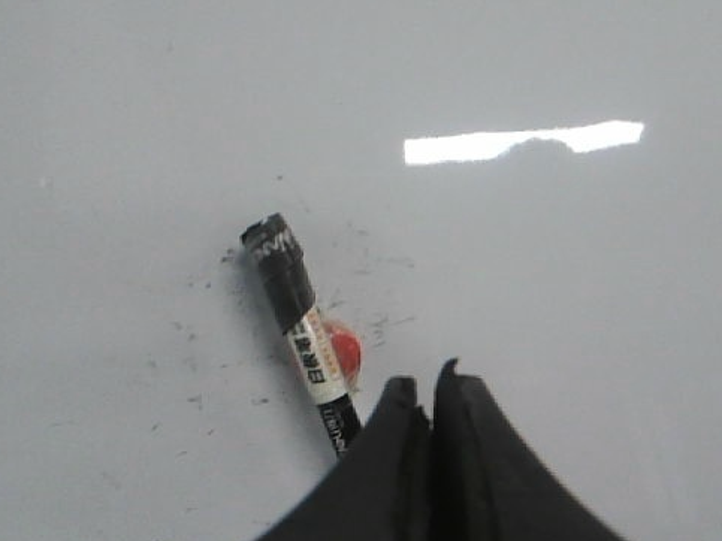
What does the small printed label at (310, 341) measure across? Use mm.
15 millimetres.
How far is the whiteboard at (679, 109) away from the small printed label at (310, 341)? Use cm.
19.5 centimetres.
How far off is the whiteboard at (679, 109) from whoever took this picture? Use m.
0.335 metres.
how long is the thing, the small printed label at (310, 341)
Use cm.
3.5 centimetres.
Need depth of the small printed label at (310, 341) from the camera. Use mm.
304 millimetres.
